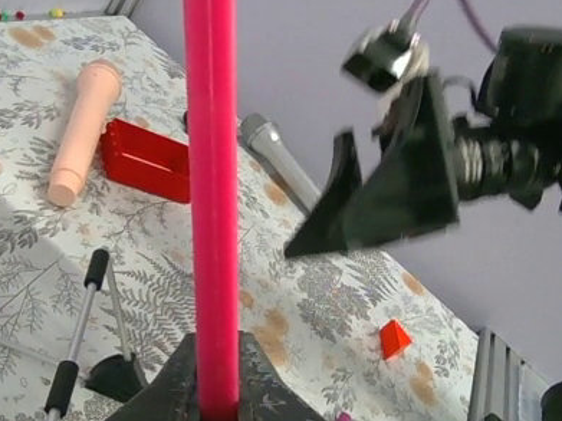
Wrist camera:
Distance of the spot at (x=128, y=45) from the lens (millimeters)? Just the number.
875

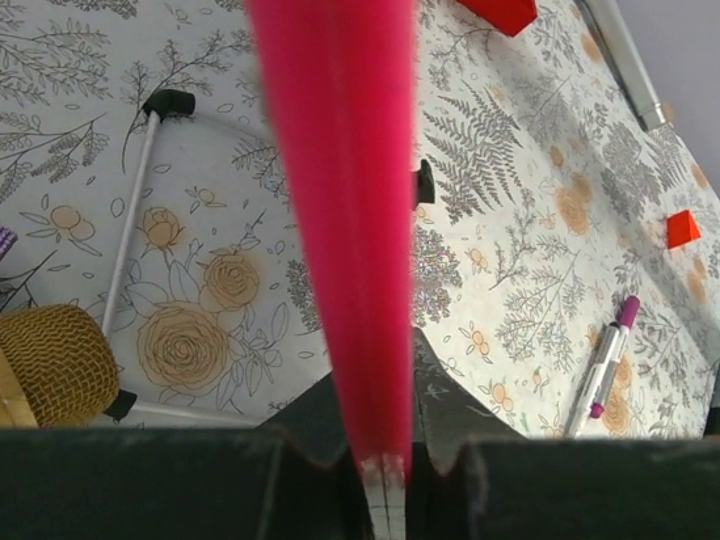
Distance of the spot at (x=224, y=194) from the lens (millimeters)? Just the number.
287

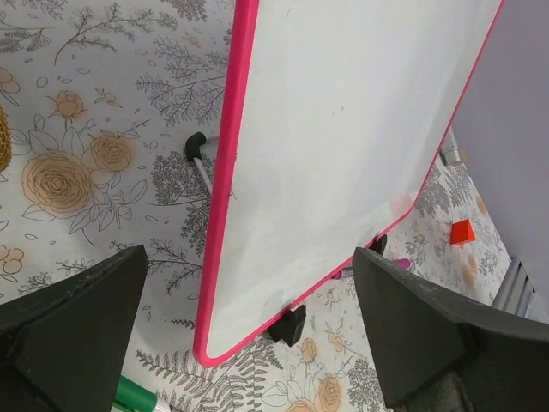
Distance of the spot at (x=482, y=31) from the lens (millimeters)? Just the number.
362

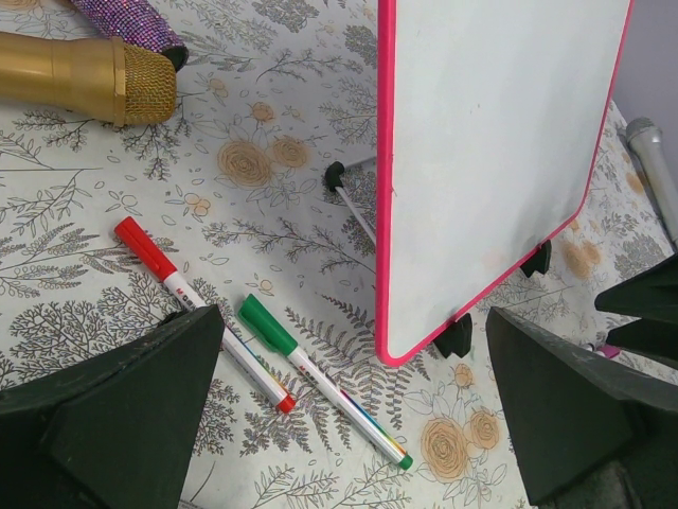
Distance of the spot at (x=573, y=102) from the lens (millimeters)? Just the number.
367

